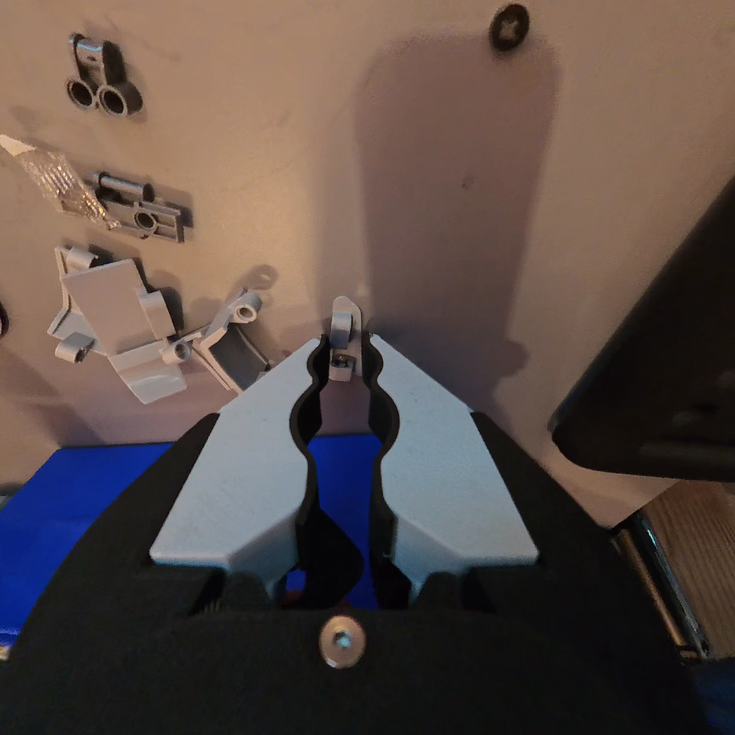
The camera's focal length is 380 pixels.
### How far does the spot at (269, 529) lie from the point of view of this shot?
6.5 centimetres

### I'd like the distance from the camera to the spot at (576, 543).
6.6 centimetres

### How much distance separates the camera from the spot at (273, 675)?
4.4 centimetres

### Determine the distance from the spot at (269, 529) to the spot at (273, 675).
2.3 centimetres

### From the camera, how far is the spot at (607, 348)?
14.6 centimetres

